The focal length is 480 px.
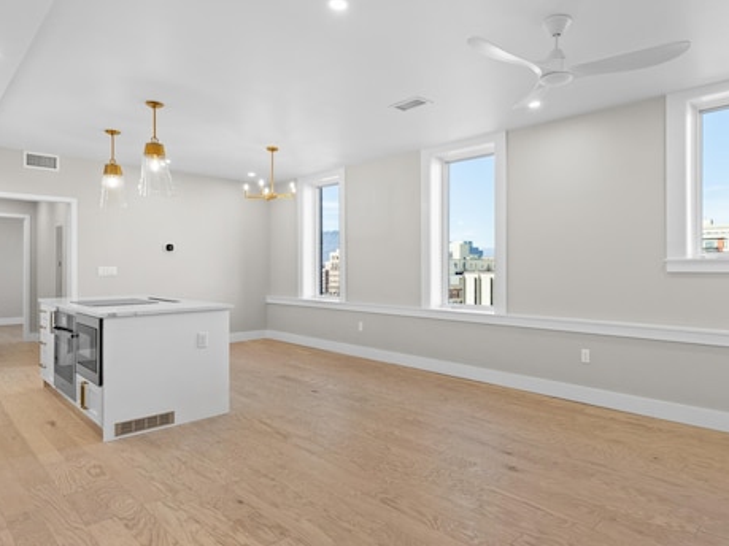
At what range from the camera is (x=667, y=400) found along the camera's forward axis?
3723 mm

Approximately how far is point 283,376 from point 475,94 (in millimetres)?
3617

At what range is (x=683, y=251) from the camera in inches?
144

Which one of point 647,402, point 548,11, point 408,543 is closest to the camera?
point 408,543

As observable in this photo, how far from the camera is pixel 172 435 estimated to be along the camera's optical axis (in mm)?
3728

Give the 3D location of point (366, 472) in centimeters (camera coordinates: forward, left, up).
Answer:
(296, -2, -124)

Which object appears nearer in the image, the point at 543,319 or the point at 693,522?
the point at 693,522

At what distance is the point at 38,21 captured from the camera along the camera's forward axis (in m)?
2.66

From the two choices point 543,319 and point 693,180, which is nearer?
point 693,180

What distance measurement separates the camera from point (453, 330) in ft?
18.0

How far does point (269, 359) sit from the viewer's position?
21.4ft

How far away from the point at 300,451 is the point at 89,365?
71.7 inches

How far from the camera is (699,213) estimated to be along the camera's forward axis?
3.72m

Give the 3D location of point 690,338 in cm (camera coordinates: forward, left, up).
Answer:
(359, -263, -53)

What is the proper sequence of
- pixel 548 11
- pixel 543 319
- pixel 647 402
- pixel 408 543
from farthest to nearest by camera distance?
1. pixel 543 319
2. pixel 647 402
3. pixel 548 11
4. pixel 408 543

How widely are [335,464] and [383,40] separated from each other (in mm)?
2735

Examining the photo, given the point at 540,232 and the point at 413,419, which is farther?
the point at 540,232

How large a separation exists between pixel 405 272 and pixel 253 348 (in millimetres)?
2780

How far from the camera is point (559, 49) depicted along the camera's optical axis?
9.02 feet

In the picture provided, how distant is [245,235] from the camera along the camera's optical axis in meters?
8.19

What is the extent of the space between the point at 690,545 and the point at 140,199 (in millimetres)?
7269

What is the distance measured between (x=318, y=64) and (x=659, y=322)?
3425 mm

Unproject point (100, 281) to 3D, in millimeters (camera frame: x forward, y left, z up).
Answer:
(6783, 3490, -119)
